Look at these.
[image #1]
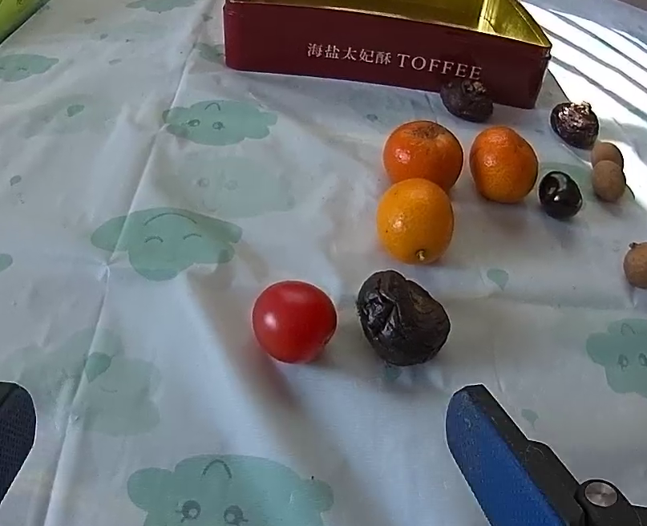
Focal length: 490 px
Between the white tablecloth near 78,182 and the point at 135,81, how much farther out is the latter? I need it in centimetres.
6.7

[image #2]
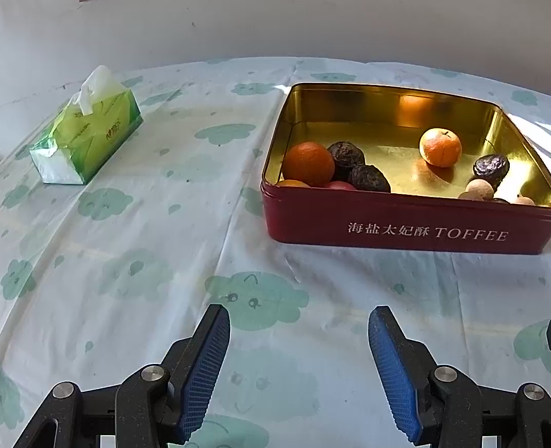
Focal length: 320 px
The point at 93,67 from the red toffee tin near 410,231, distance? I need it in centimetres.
93.4

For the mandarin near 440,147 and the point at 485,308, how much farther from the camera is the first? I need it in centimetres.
8.3

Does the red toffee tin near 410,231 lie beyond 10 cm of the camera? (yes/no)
yes

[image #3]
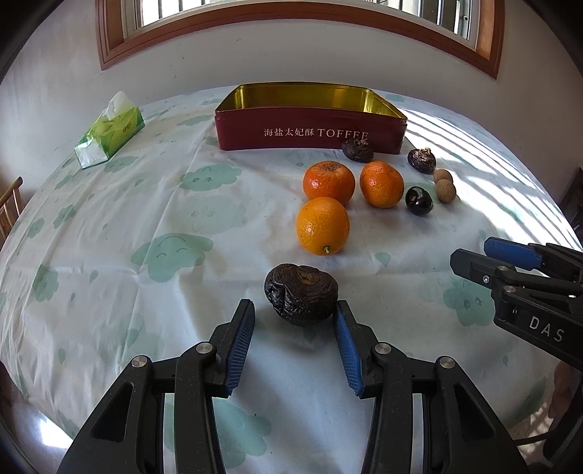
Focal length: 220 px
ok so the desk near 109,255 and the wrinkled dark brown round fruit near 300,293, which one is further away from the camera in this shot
desk

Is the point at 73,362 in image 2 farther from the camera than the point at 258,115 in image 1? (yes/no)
no

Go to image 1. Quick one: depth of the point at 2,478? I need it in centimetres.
7.9

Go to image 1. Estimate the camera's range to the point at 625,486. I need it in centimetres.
16.3

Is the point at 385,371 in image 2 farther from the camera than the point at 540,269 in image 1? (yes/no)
no

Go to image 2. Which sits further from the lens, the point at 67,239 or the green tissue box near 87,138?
green tissue box near 87,138

